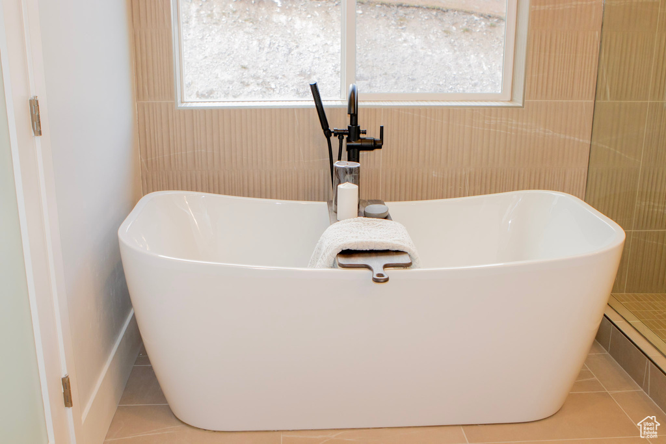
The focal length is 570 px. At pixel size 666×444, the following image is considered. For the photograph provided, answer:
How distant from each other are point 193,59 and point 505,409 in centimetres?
192

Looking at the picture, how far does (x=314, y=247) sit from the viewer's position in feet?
8.26

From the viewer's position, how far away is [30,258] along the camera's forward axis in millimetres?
1422

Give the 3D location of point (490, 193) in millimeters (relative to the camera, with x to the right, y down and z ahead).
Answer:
(740, -134, 2697)

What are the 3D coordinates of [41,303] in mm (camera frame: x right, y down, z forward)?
(-747, 210, 1473)

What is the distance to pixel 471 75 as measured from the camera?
2.67 metres

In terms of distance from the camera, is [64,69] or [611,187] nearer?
[64,69]

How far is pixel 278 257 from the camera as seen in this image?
2.50m

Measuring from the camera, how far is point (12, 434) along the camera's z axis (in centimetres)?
138

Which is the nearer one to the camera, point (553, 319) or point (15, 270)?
point (15, 270)

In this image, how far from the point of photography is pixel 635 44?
2.43 meters

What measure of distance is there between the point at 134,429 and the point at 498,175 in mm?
1848

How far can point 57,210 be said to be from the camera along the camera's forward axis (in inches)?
62.4

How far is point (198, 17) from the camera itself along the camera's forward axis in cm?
253

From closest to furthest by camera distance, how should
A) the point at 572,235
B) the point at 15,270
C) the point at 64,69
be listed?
the point at 15,270 < the point at 64,69 < the point at 572,235

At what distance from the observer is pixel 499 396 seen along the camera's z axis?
1.90 metres

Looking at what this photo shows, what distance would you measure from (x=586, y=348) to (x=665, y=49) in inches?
52.7

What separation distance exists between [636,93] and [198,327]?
2.03m

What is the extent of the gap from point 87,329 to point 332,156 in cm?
121

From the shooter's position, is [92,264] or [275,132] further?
[275,132]

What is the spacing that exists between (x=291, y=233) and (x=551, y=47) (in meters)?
1.40

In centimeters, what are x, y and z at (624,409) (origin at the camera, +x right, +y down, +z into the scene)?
(104, 67, 204)

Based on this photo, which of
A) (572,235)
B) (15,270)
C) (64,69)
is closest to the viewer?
(15,270)
